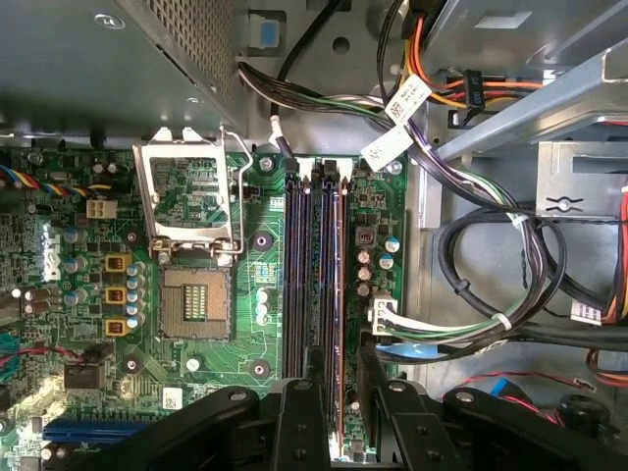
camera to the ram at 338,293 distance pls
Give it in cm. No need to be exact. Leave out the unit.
21

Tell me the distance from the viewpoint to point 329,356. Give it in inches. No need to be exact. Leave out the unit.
8

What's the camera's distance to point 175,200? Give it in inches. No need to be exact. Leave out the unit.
9

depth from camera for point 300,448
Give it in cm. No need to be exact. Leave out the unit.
8

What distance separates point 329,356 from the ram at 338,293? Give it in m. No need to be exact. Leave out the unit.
0.04

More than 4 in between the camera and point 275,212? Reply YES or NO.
YES

